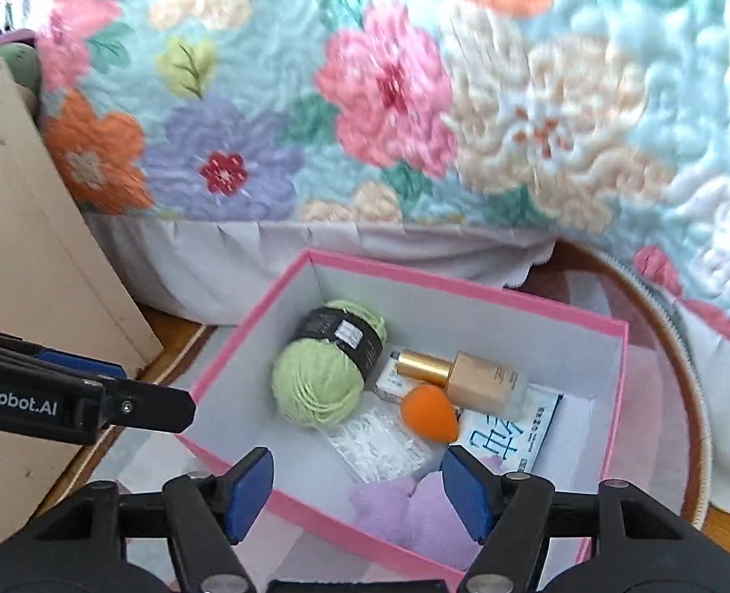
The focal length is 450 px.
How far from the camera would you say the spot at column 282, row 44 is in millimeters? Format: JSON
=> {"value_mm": 346}
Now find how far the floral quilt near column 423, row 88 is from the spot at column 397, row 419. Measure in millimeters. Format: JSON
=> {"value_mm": 256}
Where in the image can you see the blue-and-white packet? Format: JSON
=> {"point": [513, 435]}
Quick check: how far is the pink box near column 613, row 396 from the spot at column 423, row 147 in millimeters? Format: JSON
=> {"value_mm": 230}
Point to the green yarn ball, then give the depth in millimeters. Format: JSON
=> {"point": [320, 387], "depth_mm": 346}
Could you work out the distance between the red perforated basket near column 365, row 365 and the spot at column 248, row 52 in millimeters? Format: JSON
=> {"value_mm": null}
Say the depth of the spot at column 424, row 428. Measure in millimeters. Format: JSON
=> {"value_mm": 337}
